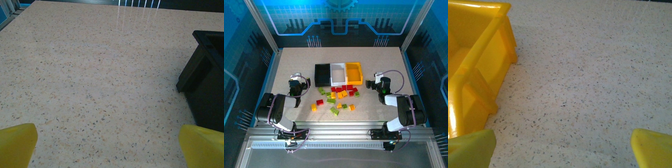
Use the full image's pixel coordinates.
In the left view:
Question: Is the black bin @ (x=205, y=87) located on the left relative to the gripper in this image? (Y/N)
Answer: N.

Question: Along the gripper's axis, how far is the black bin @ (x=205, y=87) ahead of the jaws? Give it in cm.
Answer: 6.9 centimeters.

